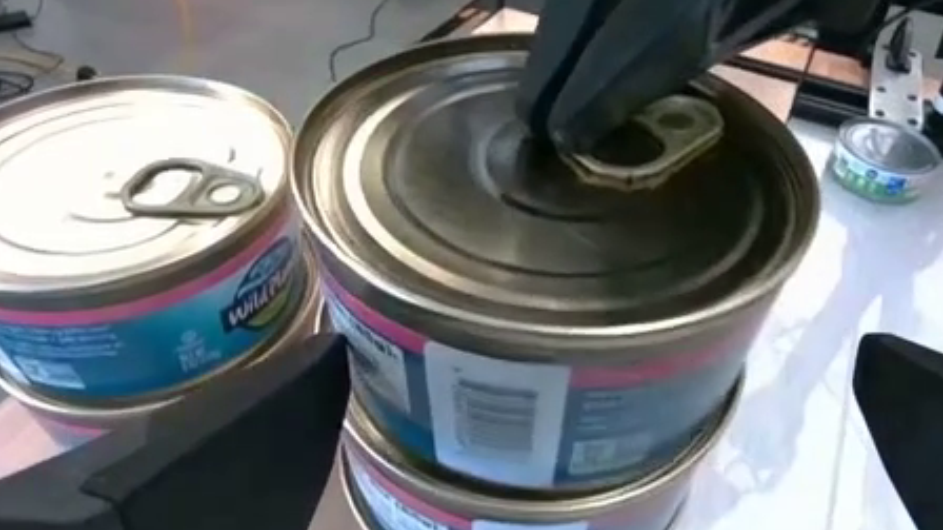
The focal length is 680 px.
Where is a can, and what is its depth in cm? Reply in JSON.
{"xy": [91, 217], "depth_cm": 15.3}
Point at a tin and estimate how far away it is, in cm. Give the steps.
Location: (887, 158)
Edges: (834, 145), (930, 176)
Apparent span = sqrt((930 - 834)**2 + (176 - 145)**2) = 101 px
True span ~ 8.1 cm
Depth = focal length * true span / apparent span = 680 * 8.1 / 101 = 54.5 cm
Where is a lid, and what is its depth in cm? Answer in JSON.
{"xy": [106, 175], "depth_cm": 16.4}
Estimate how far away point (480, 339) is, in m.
0.09
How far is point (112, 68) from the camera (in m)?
2.29
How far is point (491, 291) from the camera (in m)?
0.09
